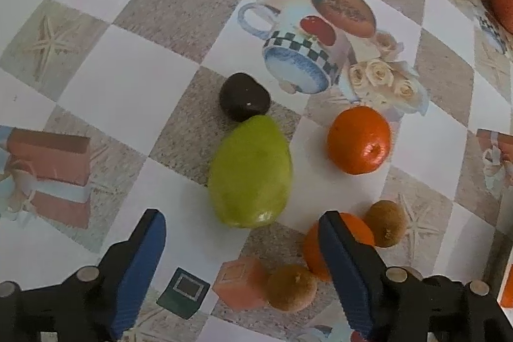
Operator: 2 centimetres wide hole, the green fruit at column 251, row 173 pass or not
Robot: no
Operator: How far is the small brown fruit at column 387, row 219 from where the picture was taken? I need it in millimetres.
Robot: approx. 147 millimetres
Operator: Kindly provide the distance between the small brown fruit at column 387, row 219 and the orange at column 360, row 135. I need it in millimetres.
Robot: approx. 50 millimetres
